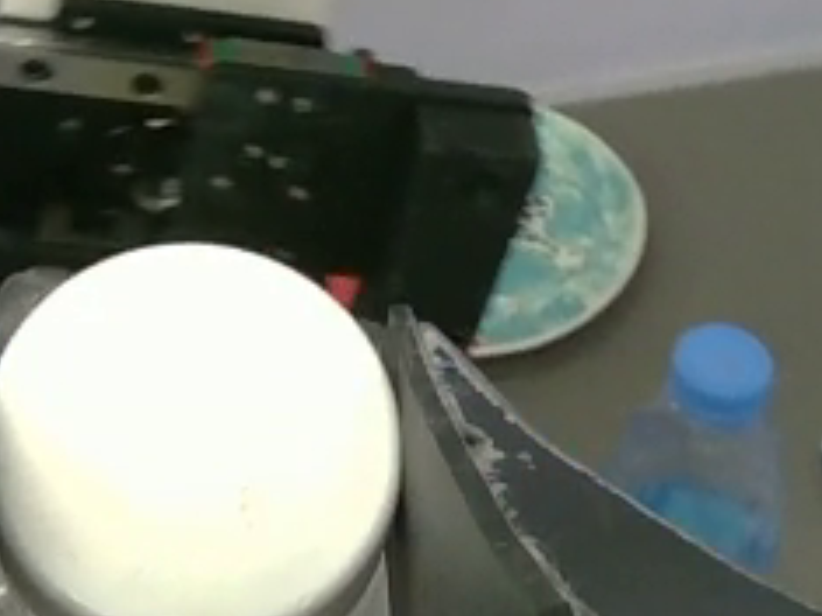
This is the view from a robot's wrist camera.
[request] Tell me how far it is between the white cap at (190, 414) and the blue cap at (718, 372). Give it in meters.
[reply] 0.370 m
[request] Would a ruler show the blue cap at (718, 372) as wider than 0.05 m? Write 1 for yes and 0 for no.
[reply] 0
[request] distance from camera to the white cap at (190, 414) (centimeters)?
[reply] 12.5 cm
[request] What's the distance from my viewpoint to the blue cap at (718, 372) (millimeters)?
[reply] 454 mm
